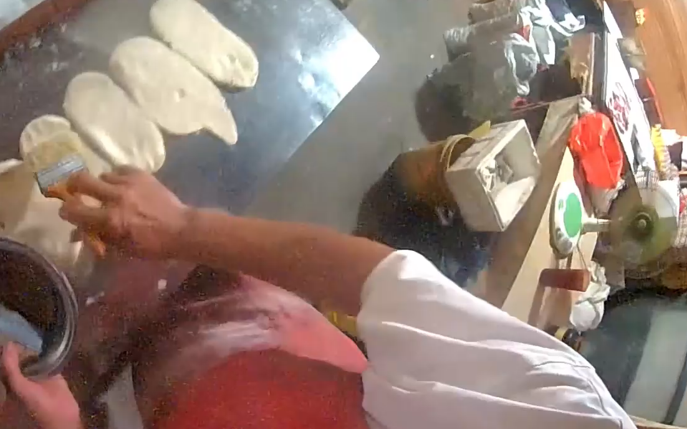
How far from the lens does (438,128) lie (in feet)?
5.464

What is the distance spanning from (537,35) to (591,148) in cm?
65.9

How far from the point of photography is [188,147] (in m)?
0.525

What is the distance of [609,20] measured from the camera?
143.0cm

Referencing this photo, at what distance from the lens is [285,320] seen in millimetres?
556

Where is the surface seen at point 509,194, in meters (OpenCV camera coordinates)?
(0.633, -0.062, 1.364)

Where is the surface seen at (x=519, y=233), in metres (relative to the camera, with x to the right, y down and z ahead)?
(0.599, 0.080, 1.207)

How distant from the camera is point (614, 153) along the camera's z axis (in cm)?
125.8

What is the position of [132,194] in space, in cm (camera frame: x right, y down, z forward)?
(-20.7, -1.5, 33.7)

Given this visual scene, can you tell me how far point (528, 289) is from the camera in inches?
43.64

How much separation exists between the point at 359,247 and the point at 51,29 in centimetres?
51.7

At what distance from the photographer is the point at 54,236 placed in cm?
40.4

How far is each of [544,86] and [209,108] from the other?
1721mm

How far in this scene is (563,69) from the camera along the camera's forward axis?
1613mm

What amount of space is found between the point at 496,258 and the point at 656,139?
5.093 ft

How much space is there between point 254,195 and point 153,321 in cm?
25.0

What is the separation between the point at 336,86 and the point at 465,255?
0.916 m

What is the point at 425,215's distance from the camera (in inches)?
59.10
